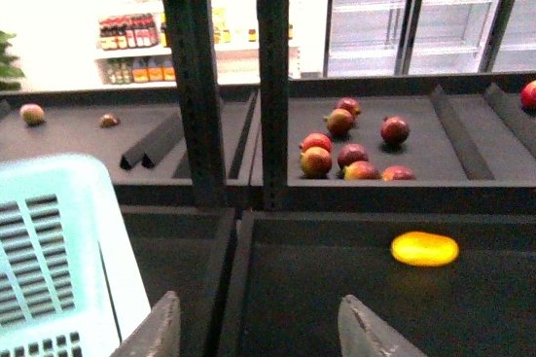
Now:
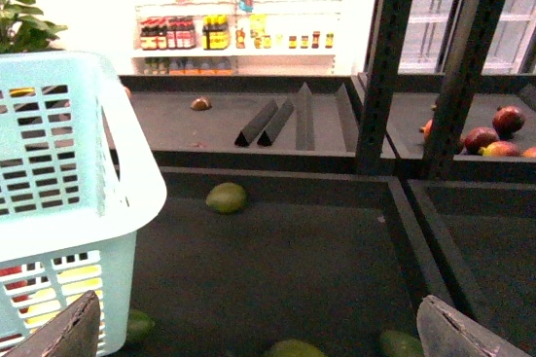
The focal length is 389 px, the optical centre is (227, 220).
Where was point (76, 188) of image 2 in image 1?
[71, 294]
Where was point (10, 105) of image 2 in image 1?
out of view
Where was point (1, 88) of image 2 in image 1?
out of view
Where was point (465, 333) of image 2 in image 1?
on the gripper
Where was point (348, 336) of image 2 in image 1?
out of view
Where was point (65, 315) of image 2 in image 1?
on the gripper
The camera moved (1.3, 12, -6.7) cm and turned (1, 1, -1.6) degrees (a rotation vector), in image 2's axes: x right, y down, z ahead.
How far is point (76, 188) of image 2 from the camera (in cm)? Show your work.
In image 1: (71, 294)
Lens distortion: small
With the camera's turn undone = (71, 294) rotated by (-1, -1, 1.6) degrees = (60, 297)
Shift in y = 297 - 188 = 109 px
Pixels from centre = 297 - 220 = 77 px
Depth = (focal length × move down - pixels from centre × move ahead) / shift = (389 × 12 - 77 × (-6.7)) / 109 = (4668 - (-515.9)) / 109 = 5183.9 / 109 = 47.6 cm
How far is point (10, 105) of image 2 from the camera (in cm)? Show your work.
In image 1: out of view, so can't triangulate
Depth by eye ≈ 38.8 cm
